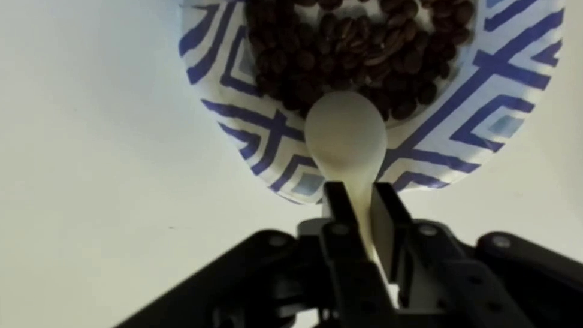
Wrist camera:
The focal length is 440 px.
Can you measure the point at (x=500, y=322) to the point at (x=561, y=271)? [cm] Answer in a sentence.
As the crow flies, the point at (x=500, y=322) to the point at (x=561, y=271) is 4 centimetres.
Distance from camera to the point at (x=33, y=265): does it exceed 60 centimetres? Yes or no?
no
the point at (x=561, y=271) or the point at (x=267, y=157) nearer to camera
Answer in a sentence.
Out of the point at (x=561, y=271) and the point at (x=267, y=157), closest to the camera is the point at (x=561, y=271).
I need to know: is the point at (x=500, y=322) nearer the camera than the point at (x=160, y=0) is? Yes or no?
yes
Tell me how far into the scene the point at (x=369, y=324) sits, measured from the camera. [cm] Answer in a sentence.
The point at (x=369, y=324) lies at roughly 8 centimetres from the camera.
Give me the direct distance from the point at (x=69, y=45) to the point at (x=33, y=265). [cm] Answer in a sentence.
The distance from the point at (x=69, y=45) to the point at (x=33, y=265) is 12 centimetres.
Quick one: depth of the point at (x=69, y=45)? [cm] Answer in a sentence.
Measured from the camera, the point at (x=69, y=45) is 19 centimetres away.
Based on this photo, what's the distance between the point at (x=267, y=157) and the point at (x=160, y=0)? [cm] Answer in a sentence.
The 3D distance between the point at (x=267, y=157) and the point at (x=160, y=0) comes to 8 centimetres.
